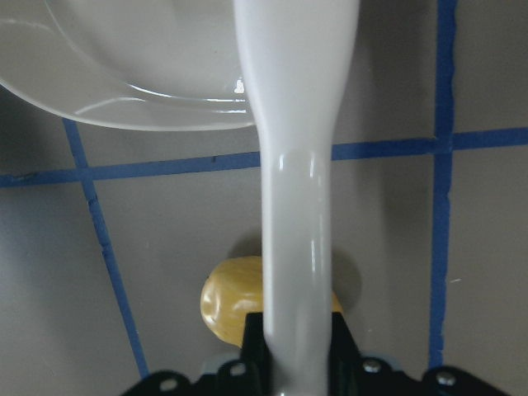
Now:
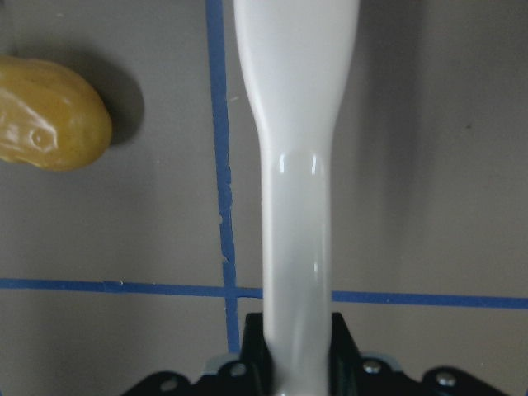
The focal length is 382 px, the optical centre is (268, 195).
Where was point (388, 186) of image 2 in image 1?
out of view
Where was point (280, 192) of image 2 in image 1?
moved
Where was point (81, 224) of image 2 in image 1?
hidden
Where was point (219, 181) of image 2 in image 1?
[431, 348]
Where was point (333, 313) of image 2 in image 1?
on the gripper
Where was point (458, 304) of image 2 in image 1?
out of view
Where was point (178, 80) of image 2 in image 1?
[398, 266]
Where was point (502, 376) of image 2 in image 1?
out of view
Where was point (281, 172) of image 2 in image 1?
moved
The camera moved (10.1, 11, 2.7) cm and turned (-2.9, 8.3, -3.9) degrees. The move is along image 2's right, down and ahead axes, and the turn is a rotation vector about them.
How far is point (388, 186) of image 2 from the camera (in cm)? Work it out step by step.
Match in image 1: out of view, so can't triangulate
Estimated depth: about 25.2 cm
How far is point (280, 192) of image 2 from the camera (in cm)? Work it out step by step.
Match in image 1: it moved, so can't triangulate
Estimated depth: about 12.3 cm
